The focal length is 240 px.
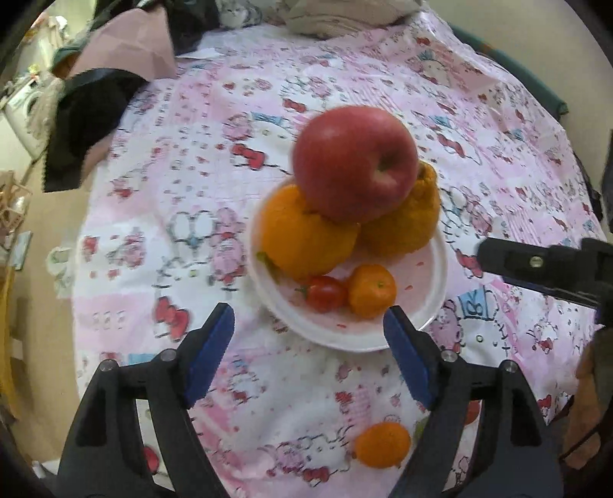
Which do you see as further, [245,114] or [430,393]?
[245,114]

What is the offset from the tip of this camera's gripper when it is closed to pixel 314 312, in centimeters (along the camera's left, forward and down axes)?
(-0.6, 6.2, 2.1)

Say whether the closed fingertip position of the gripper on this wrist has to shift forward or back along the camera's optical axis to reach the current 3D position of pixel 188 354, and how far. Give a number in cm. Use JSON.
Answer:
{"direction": "back", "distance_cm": 5.8}

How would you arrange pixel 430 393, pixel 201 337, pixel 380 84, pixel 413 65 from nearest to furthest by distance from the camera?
pixel 430 393, pixel 201 337, pixel 380 84, pixel 413 65

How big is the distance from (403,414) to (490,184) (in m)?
0.355

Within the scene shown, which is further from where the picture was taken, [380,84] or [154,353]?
[380,84]

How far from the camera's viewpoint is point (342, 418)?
0.509ft

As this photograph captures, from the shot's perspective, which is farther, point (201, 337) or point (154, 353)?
point (154, 353)

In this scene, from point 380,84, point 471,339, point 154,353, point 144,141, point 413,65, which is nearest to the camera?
point 154,353

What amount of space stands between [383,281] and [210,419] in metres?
0.182

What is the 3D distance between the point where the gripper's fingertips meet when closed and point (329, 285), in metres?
0.058

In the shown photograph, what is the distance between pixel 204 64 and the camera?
423 mm

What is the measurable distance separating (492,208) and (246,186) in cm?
34.4

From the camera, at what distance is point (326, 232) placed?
0.556ft

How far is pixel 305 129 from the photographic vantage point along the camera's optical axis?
5.25 inches

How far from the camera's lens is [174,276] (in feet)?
0.645

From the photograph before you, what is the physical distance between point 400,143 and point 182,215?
0.215 metres

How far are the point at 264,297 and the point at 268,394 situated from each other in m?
0.080

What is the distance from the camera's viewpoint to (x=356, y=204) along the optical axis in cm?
13.3

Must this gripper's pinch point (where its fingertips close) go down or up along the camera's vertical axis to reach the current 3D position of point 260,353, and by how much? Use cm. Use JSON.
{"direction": "down", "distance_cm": 5.2}

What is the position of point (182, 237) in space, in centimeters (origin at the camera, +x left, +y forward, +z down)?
(12.7, 21.4, -0.8)

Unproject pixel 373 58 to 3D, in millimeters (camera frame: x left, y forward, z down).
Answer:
(-190, 506, -541)

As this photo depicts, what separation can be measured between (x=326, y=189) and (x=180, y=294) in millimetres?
158

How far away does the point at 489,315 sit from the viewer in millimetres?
202

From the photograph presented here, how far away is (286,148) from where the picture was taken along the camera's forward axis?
28.6cm

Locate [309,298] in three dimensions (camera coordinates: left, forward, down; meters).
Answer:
(-0.001, 0.184, 0.042)

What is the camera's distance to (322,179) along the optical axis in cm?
13.0
